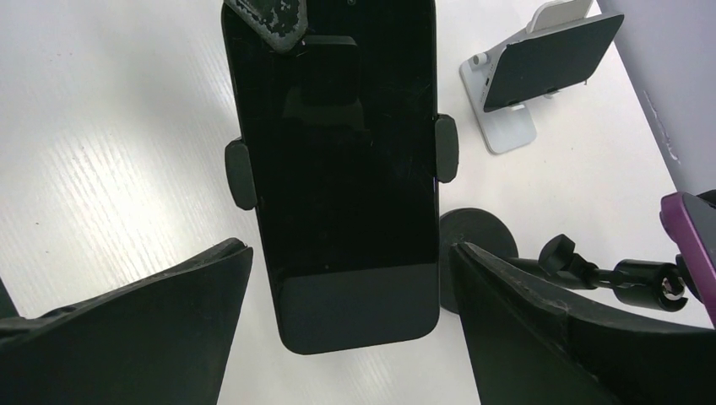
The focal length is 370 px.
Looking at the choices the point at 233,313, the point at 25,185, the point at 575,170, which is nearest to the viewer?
the point at 233,313

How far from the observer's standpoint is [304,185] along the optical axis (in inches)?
5.05

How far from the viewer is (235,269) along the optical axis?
0.13 meters

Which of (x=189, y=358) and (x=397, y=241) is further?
(x=397, y=241)

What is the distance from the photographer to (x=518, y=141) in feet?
1.34

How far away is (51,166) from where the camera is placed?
29.6 centimetres

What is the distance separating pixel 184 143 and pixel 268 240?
9.24 inches

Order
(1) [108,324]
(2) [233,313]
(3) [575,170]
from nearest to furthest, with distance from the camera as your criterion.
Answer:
(1) [108,324]
(2) [233,313]
(3) [575,170]

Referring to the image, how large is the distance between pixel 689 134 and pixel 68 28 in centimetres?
68.6

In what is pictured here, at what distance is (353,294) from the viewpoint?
0.466ft

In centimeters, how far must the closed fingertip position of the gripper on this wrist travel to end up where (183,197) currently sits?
22.7

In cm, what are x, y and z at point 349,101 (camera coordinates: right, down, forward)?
(-0.2, -3.4, 12.5)

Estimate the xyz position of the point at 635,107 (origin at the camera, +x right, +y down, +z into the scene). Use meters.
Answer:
(0.366, -0.122, 0.470)

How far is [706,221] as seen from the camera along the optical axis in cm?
15.4

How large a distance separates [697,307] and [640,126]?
246 mm

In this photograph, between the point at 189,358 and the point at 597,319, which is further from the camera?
the point at 189,358

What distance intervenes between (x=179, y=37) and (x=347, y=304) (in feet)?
1.01

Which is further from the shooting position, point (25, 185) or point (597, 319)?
point (25, 185)

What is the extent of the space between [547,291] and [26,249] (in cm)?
36.7

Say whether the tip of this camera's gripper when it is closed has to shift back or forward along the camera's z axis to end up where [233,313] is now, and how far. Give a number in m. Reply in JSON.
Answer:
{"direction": "back", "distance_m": 0.019}

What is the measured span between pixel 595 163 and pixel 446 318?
10.70 inches

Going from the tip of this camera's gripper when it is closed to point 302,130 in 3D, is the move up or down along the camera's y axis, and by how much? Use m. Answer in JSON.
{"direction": "up", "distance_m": 0.042}

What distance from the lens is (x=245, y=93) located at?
0.388 ft

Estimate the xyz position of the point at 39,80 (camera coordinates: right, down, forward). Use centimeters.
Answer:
(-26.1, -9.9, 29.8)

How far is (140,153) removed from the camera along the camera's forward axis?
313 mm

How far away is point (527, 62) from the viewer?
315mm

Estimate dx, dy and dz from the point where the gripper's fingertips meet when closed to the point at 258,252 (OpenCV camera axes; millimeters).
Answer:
(-85, 29, 184)
